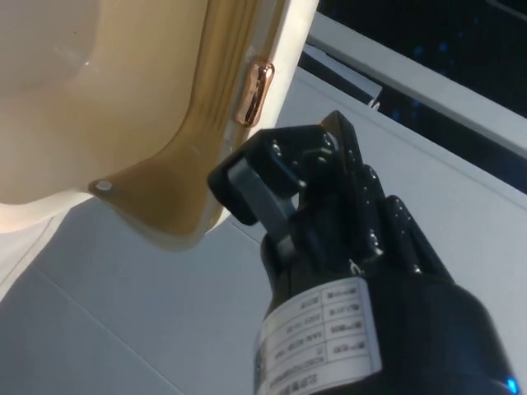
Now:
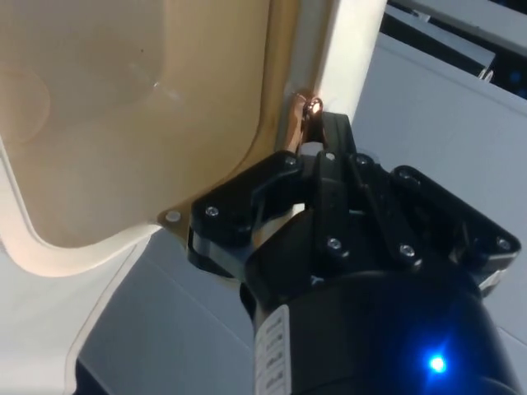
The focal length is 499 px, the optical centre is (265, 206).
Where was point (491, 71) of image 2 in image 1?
[378, 102]
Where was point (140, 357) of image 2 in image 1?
[22, 373]
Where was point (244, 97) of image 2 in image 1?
[175, 83]
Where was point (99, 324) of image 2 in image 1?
out of view
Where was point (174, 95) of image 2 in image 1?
[102, 77]
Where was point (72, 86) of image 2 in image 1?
[3, 55]
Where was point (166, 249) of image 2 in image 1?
[59, 258]
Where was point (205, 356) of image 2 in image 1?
[96, 369]
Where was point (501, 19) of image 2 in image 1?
[387, 60]
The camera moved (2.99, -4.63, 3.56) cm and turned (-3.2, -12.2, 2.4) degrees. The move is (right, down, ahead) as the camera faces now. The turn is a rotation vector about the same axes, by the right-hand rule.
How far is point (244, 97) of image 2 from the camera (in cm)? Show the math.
In image 1: (175, 83)
Lens distortion: small
With the camera's turn undone = (175, 83) rotated by (3.2, 12.2, -2.4) degrees = (276, 57)
Parallax in y = 57 - 97 = -40 px
Pixels from centre = 57 - 206 = -149 px
Depth = (focal length × move down - pixels from centre × move ahead) / parallax = (499 × (-4.63) - (-149) × 3.56) / (-40) = (-2310.37 - (-530.44)) / (-40) = -1779.93 / (-40) = 44.5 cm
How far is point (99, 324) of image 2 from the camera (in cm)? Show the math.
In image 1: out of view, so can't triangulate
Depth by eye ≈ 158.7 cm
